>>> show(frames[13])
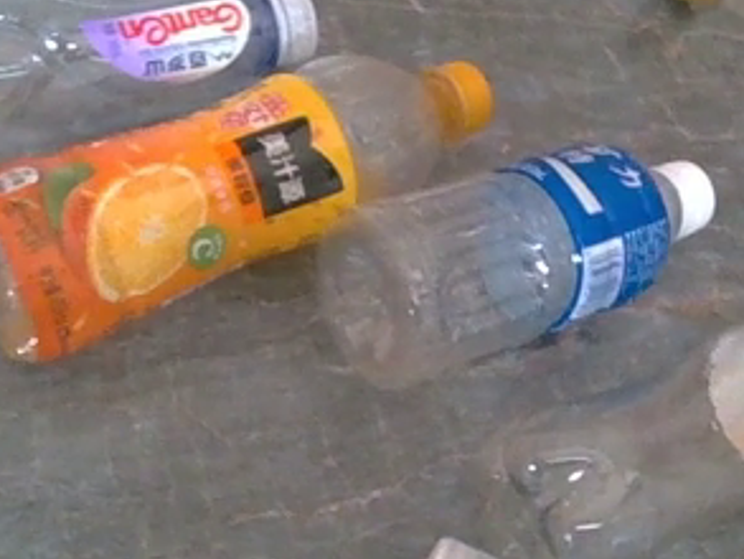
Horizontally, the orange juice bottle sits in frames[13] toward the left.
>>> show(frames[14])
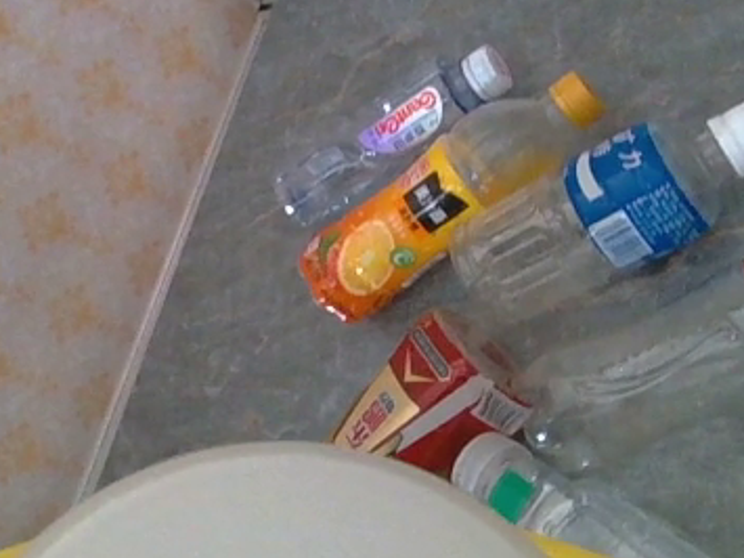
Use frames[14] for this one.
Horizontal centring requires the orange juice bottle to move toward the left.
